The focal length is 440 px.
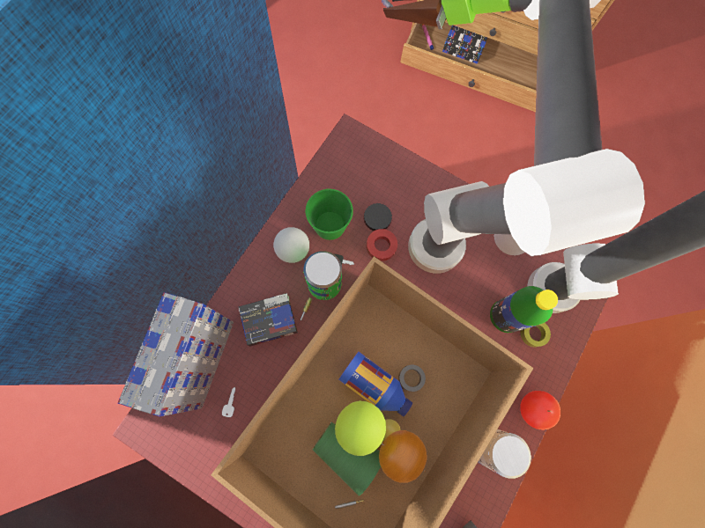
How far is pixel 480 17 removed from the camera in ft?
5.740

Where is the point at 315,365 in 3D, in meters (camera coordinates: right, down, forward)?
(-0.070, 0.191, 0.834)

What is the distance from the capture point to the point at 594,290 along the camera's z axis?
0.711 metres

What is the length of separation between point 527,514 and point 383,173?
869 mm

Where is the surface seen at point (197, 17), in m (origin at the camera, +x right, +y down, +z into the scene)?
(-0.239, -0.382, 0.687)

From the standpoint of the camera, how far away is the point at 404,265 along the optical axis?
0.894 meters

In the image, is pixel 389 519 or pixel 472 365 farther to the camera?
pixel 472 365

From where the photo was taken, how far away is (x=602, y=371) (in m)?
1.105

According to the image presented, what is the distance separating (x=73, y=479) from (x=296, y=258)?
4.112 feet

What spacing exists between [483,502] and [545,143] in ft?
2.096

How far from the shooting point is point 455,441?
0.772 meters

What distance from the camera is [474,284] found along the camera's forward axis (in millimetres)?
889

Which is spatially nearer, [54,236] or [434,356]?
[54,236]

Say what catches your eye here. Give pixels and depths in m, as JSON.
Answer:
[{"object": "can", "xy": [507, 455], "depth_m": 0.693}, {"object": "cap", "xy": [377, 216], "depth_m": 0.905}]

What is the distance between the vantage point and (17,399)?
1524 millimetres

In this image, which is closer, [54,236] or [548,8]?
[548,8]

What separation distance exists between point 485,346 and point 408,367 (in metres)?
0.160

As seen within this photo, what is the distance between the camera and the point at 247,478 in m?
0.698
